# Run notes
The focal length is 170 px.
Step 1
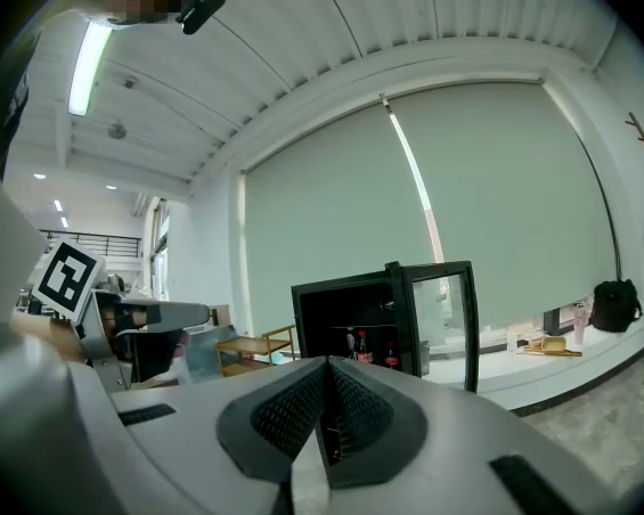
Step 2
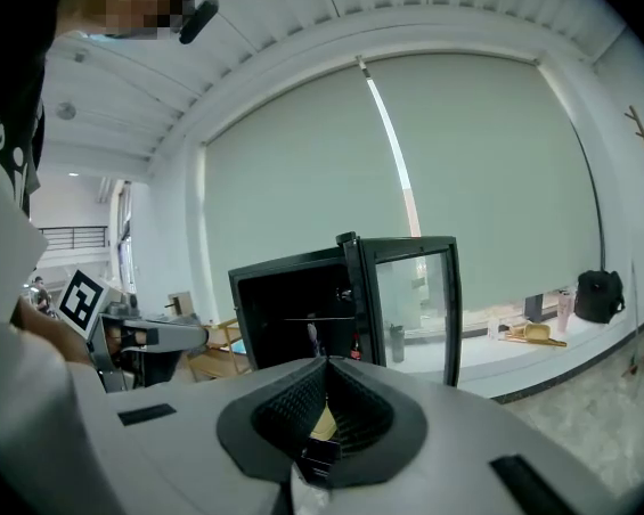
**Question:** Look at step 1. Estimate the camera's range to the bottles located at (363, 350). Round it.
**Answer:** Roughly 0.6 m

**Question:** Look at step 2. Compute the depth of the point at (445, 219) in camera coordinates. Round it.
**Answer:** Roughly 0.9 m

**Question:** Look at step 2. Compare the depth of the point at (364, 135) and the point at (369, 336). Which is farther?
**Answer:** The point at (364, 135)

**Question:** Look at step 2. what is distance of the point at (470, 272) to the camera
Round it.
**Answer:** Roughly 0.8 m

